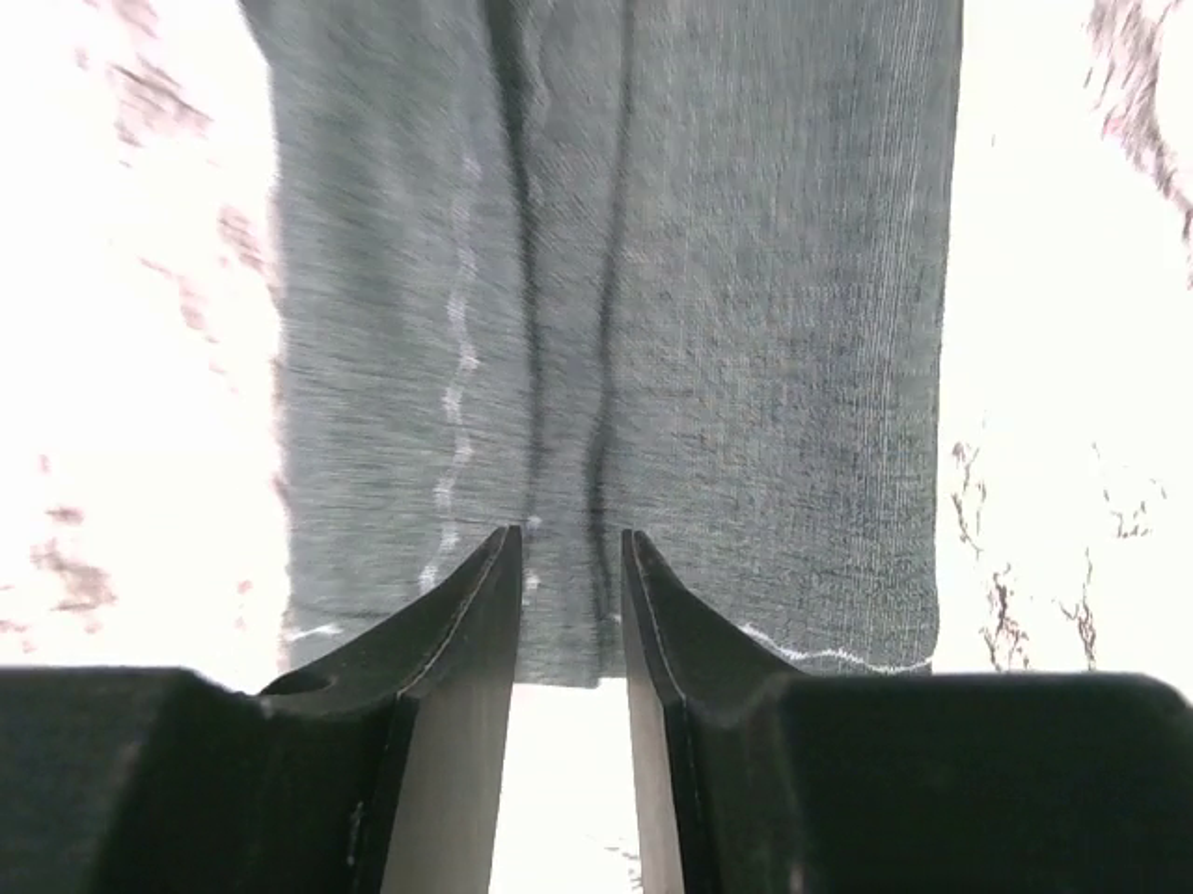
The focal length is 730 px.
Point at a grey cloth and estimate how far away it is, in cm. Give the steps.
Location: (616, 250)
Endpoints: (286, 342), (938, 342)
Size in the image = 938 - 286 = 652 px
True size ≈ 17.4 cm
Distance = focal length * true size / size in the image = 730 * 17.4 / 652 = 19.5 cm
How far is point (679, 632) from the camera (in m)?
0.091
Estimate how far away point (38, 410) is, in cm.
22.3
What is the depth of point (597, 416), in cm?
19.5
